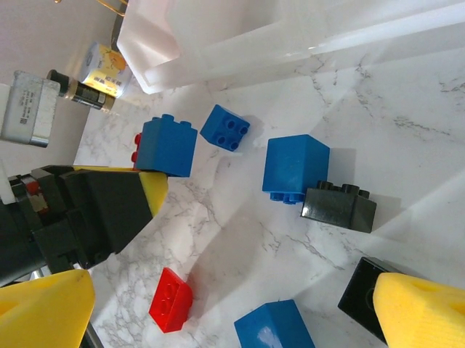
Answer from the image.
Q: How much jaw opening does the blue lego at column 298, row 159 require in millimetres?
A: ~43 mm.
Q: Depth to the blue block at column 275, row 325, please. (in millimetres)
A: ~169 mm.
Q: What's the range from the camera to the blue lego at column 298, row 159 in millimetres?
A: ~182 mm.
